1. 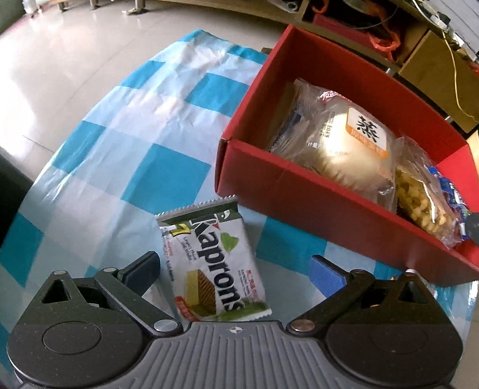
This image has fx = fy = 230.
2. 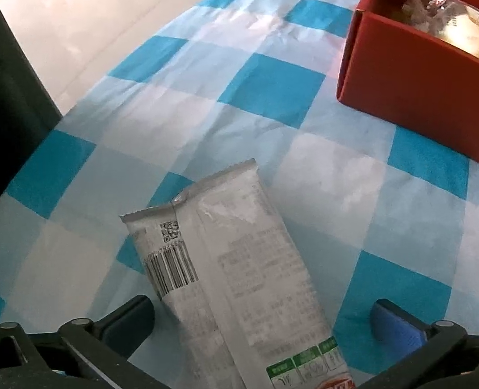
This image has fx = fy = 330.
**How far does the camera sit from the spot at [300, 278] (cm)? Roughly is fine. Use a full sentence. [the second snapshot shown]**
From the lens, the spot at [300, 278] is about 13cm away.

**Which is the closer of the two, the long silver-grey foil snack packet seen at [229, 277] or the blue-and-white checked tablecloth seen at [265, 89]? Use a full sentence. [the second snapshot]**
Between the long silver-grey foil snack packet seen at [229, 277] and the blue-and-white checked tablecloth seen at [265, 89], the one that comes first in depth is the long silver-grey foil snack packet.

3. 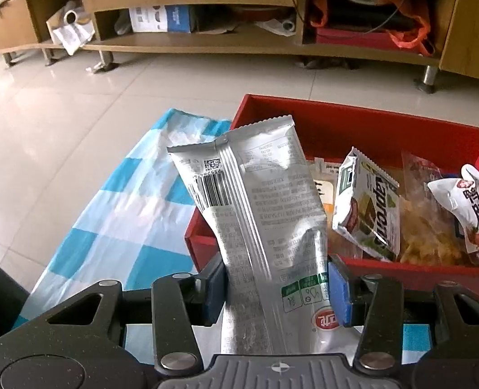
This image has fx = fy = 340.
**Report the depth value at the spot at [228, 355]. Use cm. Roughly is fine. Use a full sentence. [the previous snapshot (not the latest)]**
From the lens, the spot at [228, 355] is about 13cm away.

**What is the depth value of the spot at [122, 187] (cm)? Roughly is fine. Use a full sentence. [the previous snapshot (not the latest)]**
The distance from the camera to the spot at [122, 187] is 18cm.

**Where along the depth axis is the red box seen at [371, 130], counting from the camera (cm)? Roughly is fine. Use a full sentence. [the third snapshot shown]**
The depth of the red box seen at [371, 130] is 33cm.

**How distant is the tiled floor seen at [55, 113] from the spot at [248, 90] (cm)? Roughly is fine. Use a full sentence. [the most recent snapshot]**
The Euclidean distance from the spot at [248, 90] to the tiled floor seen at [55, 113] measures 65cm.

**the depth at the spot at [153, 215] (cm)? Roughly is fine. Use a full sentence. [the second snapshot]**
The spot at [153, 215] sits 15cm from the camera.

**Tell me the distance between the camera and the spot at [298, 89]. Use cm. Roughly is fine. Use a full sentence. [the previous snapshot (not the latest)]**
Relative to the camera, the spot at [298, 89] sits at a depth of 21cm.

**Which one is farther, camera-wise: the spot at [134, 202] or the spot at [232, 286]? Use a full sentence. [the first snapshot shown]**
Given the spot at [134, 202] and the spot at [232, 286], the farther one from the lens is the spot at [134, 202].

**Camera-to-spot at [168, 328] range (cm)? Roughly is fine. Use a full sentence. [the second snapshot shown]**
Seen from the camera, the spot at [168, 328] lies at a depth of 15cm.

